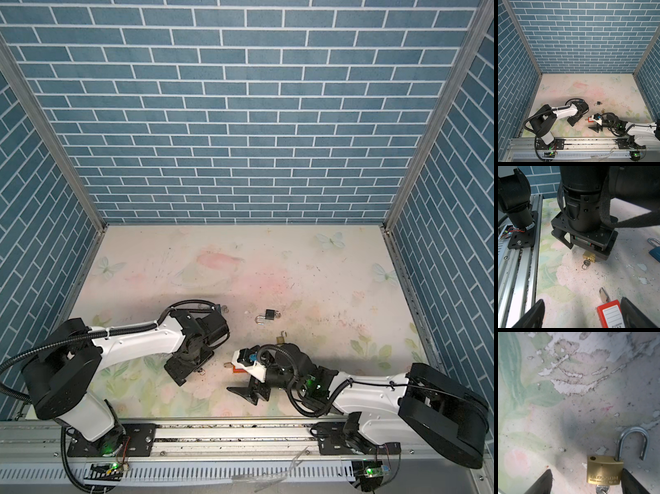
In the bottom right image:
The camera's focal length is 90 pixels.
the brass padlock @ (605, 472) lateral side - Right.
